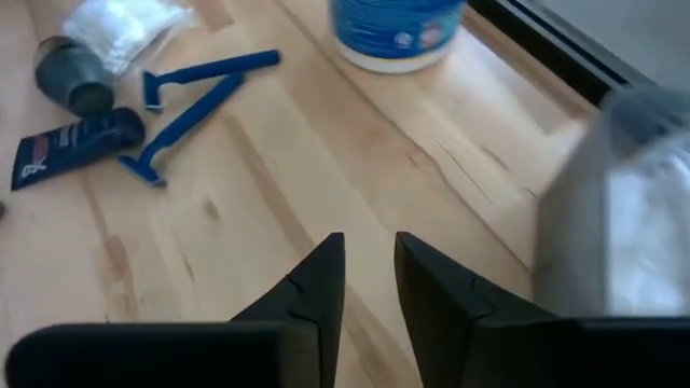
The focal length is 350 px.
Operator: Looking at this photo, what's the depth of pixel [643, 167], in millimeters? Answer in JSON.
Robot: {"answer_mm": 161}
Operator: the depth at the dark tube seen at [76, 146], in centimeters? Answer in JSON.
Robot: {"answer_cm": 25}
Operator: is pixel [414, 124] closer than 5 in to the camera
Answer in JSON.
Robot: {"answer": false}
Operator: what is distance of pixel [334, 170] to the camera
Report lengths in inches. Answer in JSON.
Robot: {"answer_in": 10}
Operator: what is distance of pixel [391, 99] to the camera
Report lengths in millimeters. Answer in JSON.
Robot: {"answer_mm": 273}
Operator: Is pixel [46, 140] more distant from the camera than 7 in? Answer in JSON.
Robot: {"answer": true}
